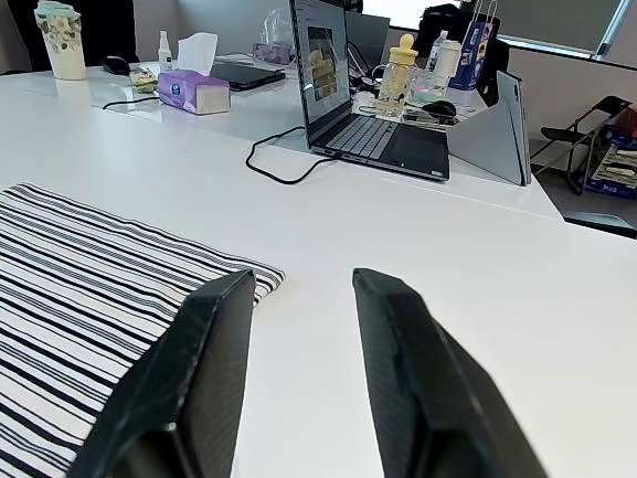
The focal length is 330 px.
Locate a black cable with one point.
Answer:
[289, 182]

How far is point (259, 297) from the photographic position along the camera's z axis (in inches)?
10.78

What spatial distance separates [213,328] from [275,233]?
297 millimetres

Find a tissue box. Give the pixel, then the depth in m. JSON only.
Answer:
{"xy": [194, 91], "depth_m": 0.675}

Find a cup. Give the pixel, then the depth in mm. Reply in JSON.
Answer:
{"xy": [59, 39], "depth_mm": 748}

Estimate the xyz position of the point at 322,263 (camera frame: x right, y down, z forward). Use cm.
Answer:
(0.4, 2.4, 33.0)

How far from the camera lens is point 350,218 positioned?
1.353 feet

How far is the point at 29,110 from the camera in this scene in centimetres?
56.4

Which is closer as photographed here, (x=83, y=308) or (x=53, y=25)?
(x=83, y=308)

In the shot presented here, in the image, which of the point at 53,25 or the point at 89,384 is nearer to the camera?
the point at 89,384

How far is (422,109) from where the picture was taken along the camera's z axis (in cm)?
94.3

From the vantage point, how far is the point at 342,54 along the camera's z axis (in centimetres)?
74.2

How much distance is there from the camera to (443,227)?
0.424m

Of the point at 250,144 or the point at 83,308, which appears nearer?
the point at 83,308

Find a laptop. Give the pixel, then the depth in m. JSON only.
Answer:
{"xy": [368, 138], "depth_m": 0.652}

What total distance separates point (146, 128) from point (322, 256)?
0.423 m

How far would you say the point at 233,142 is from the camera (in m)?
0.572

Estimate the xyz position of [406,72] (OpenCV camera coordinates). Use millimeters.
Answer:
(217, -409, 858)

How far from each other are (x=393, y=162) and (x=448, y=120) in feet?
1.399

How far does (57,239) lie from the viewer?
301mm

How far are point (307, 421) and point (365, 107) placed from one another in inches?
32.83
